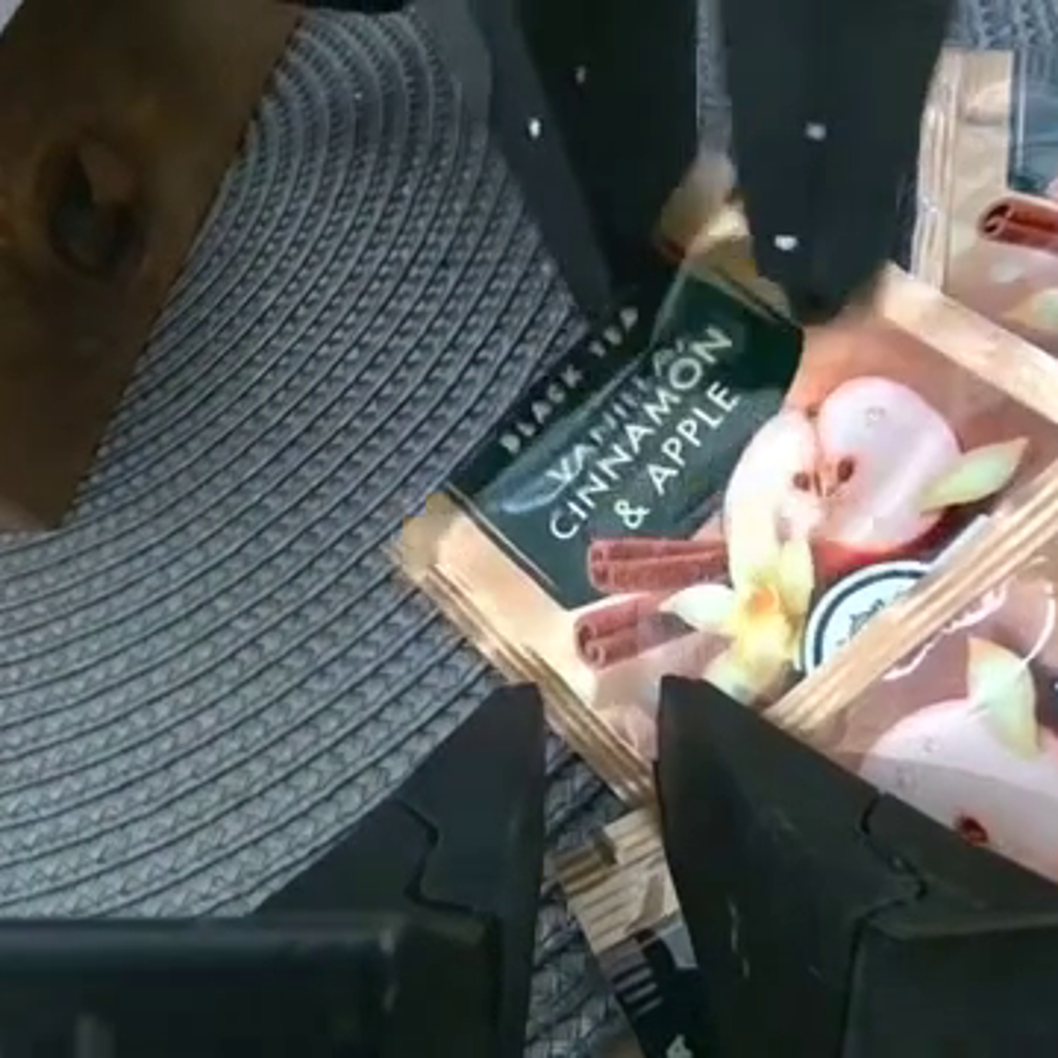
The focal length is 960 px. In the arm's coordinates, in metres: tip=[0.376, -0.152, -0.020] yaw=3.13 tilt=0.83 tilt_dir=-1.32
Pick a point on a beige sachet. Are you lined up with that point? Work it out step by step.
Beige sachet: pixel (792, 504)
Going straight down, the gripper lands at: (593, 704)
Offset right in the picture ≈ 0.024 m
Offset up in the picture ≈ 0.013 m
Picture right, in the arm's axes = (cos(yaw), sin(yaw)) = (cos(3.13), sin(3.13)) = (-1.000, 0.012)
Picture up, in the arm's axes = (-sin(yaw), cos(yaw)) = (-0.012, -1.000)
Move = offset right · picture right + offset up · picture up = 0.024 · (-1.000, 0.012) + 0.013 · (-0.012, -1.000) = (-0.024, -0.013) m
Target = tip + move = (0.376, -0.152) + (-0.024, -0.013) = (0.352, -0.165) m
Distance to move = √((-0.024)² + (-0.013)²) = 0.027 m
Lined up (within 0.02 m)? 0.027 ≥ 0.02, so no
